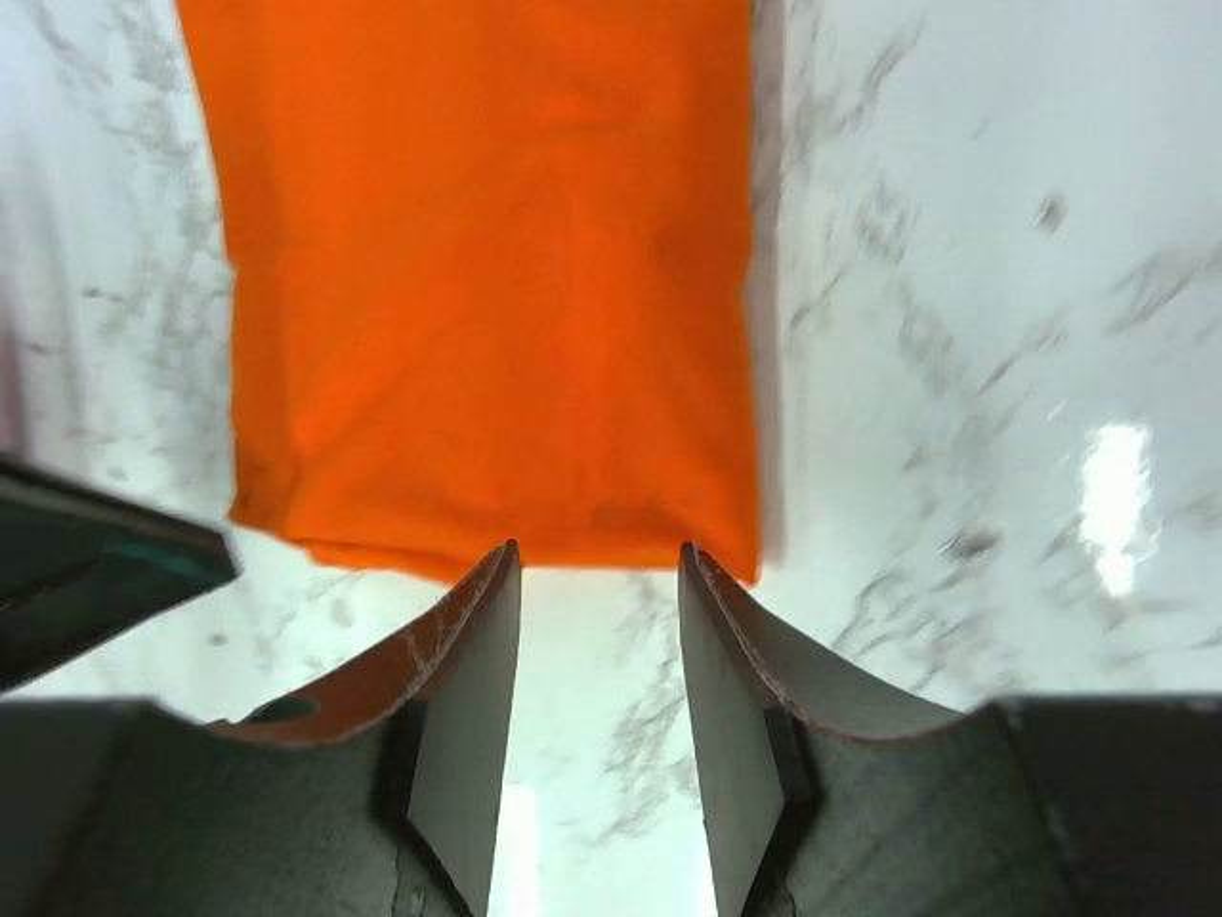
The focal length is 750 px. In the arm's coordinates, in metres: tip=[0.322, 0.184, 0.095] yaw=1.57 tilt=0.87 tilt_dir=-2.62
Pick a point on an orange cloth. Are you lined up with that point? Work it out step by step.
Orange cloth: at (485, 195)
Where the gripper would land, going straight down: (721, 507)
Error right in the image ≈ -0.066 m
Error up in the image ≈ 0.087 m
Image right, in the arm's axes = (cos(yaw), sin(yaw)) = (cos(1.57), sin(1.57)) = (0.001, 1.000)
Image up, in the arm's axes = (-sin(yaw), cos(yaw)) = (-1.000, 0.001)
Move = error right * image right + error up * image up = -0.066 * (0.001, 1.000) + 0.087 * (-1.000, 0.001) = (-0.087, -0.066) m
Goal = tip + move = (0.322, 0.184) + (-0.087, -0.066) = (0.235, 0.118) m
Distance to move = sqrt((-0.087)^2 + (-0.066)^2) = 0.109 m
Lined up (within 0.02 m)? 0.109 >= 0.02, so no
